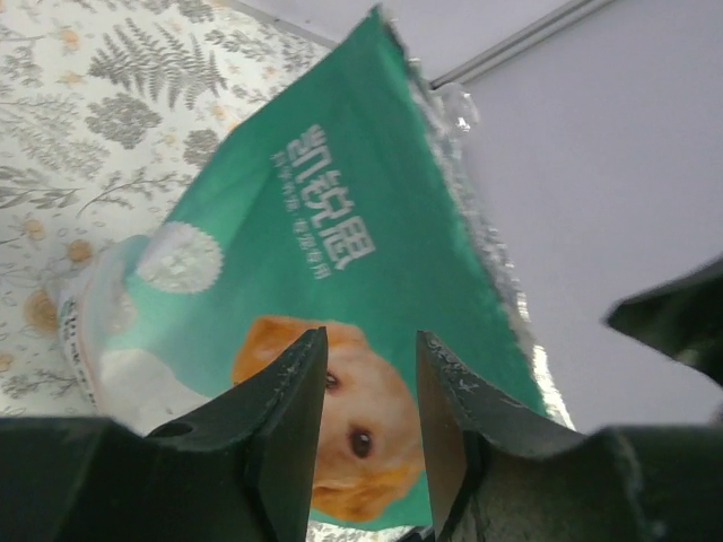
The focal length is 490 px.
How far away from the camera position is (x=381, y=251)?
0.209m

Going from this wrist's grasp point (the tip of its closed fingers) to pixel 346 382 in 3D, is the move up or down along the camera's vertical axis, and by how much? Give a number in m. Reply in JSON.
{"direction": "down", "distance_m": 0.033}

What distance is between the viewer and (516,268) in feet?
3.073

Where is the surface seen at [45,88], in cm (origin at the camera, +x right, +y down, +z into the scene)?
(-28.0, -16.2, 43.8)

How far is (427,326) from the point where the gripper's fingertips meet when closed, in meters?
0.064

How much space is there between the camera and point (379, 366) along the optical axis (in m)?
0.225

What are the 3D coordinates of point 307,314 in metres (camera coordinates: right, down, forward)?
(-0.025, 0.021, 0.233)

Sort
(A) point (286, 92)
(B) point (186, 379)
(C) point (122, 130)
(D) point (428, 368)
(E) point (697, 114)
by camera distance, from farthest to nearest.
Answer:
(E) point (697, 114), (C) point (122, 130), (B) point (186, 379), (A) point (286, 92), (D) point (428, 368)

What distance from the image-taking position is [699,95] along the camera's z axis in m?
0.722

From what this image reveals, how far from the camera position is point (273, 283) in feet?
0.780

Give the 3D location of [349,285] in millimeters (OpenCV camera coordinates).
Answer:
(-5, 6, 220)

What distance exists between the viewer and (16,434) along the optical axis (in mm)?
34

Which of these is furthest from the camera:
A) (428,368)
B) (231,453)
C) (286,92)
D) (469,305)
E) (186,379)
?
(186,379)

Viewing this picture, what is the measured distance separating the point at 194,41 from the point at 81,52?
0.137 meters

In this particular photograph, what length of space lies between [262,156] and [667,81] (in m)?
0.784

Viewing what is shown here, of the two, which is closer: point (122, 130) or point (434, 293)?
point (434, 293)

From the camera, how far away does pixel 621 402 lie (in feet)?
2.694

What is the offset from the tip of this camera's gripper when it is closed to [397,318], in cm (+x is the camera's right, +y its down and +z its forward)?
(1.3, 0.1, 6.5)

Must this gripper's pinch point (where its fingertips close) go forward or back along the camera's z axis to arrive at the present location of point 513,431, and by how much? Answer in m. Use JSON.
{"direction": "back", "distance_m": 0.078}

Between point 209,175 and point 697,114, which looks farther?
point 697,114

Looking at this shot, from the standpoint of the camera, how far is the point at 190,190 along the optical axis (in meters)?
0.239

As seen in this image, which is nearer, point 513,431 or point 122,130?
point 513,431

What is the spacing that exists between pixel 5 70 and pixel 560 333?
0.866 meters

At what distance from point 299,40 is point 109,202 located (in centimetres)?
39.8

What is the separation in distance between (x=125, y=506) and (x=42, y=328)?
425mm

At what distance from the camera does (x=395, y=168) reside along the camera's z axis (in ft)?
0.644

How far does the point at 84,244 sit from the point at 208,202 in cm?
25.8
